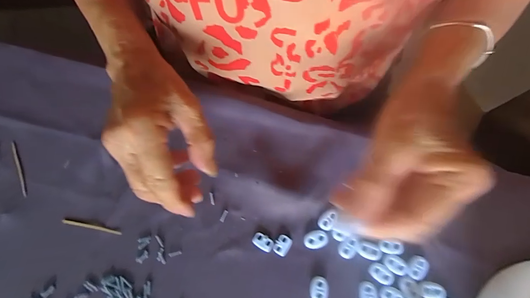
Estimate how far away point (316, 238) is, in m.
0.279
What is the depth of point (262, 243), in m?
0.278
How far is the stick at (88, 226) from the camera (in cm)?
28.2
